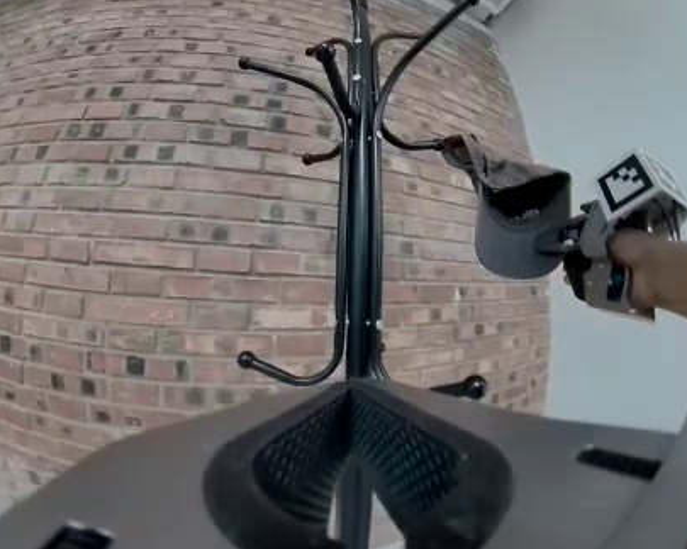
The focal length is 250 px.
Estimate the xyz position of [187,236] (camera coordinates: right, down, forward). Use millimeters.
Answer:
(-337, -78, 501)

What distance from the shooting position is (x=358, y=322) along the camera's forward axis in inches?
11.89

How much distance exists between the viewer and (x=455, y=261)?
2.375 feet

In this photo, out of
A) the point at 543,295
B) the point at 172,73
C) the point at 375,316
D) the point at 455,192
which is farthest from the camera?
the point at 543,295

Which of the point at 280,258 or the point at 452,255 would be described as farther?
the point at 452,255

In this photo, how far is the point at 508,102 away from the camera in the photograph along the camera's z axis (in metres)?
0.924

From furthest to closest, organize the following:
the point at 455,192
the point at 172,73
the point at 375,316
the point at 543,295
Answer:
the point at 543,295
the point at 455,192
the point at 172,73
the point at 375,316

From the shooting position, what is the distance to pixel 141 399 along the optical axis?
44.4cm

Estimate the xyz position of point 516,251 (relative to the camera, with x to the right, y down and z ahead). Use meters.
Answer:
(0.247, -0.030, 0.322)

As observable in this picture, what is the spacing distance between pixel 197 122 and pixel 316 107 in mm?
314

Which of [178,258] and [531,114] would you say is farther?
[531,114]

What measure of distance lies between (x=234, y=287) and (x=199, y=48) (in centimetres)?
68.8

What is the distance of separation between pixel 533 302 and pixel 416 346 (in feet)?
1.843

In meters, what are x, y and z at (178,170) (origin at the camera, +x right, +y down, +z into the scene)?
(-0.377, -0.232, 0.499)

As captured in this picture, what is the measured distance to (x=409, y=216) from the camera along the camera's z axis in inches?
26.92

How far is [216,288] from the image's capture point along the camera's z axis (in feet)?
1.690

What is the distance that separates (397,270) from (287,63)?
67.8 cm

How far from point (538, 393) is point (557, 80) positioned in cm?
137.0

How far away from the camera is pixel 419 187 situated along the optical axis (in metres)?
0.703

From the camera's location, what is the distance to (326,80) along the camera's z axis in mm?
630

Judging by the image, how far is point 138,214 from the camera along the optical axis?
1.529ft

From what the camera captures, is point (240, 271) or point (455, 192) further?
point (455, 192)

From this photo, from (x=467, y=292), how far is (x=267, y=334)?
578mm
